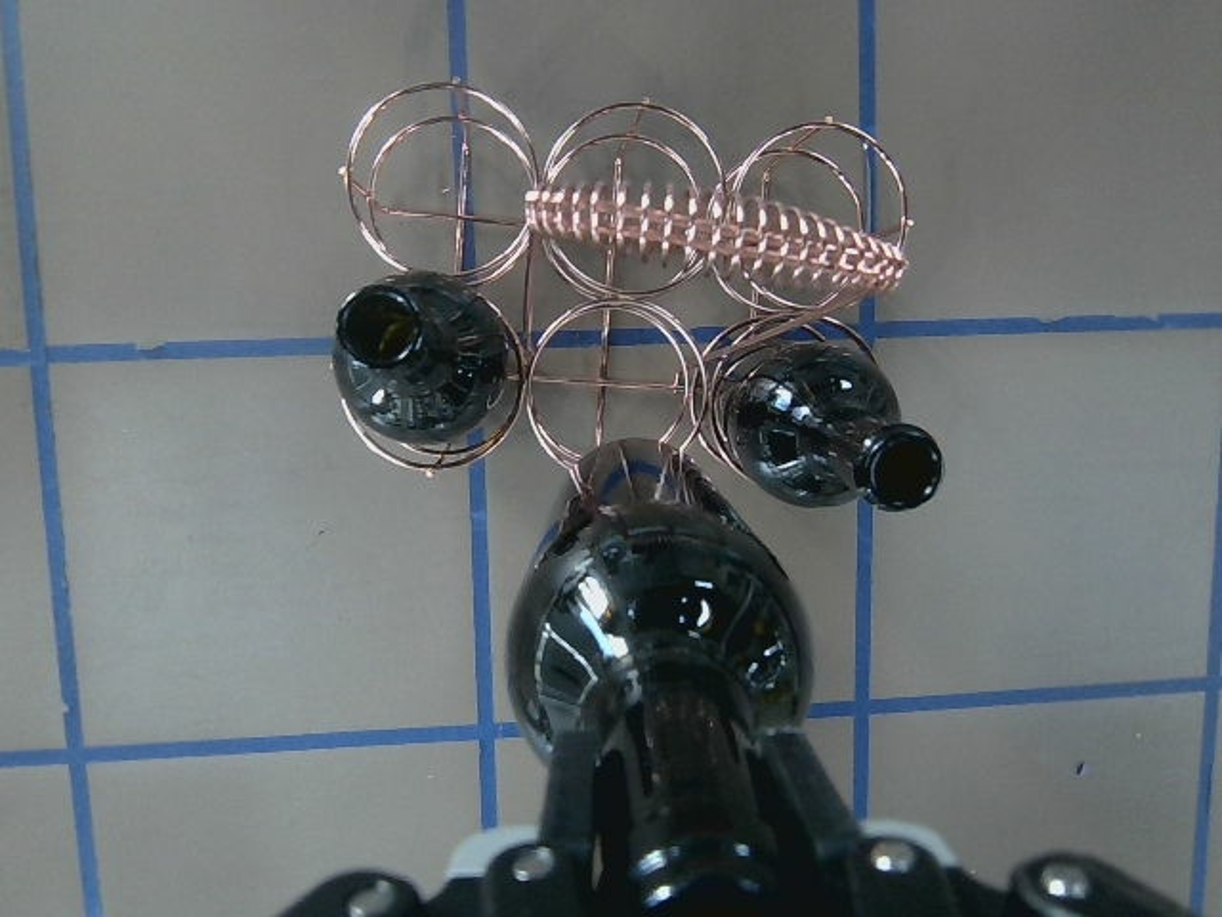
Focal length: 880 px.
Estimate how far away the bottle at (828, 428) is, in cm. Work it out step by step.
Real size ≈ 6.9 cm
Edge pixels: (825, 504), (832, 344)
Size in the image = √((832 − 825)² + (504 − 344)²) = 160 px
Distance from the camera = focal length × real size / size in the image = 880 × 6.9 / 160 = 38.0 cm
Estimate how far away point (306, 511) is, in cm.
52.1
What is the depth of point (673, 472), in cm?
31.8
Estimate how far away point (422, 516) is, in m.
0.527
